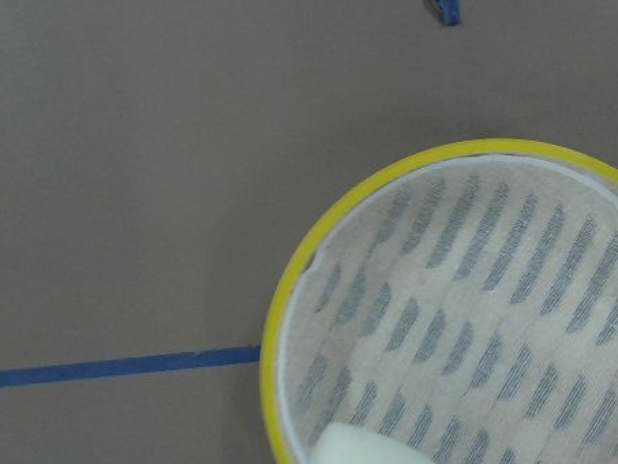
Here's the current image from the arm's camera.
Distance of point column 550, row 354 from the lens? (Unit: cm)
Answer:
31.3
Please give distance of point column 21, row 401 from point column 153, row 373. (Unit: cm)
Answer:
8.2
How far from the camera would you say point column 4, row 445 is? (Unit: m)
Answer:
0.367
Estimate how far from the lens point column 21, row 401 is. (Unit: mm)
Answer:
367
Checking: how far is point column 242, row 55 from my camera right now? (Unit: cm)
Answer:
36.0
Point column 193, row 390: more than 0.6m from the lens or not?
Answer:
No
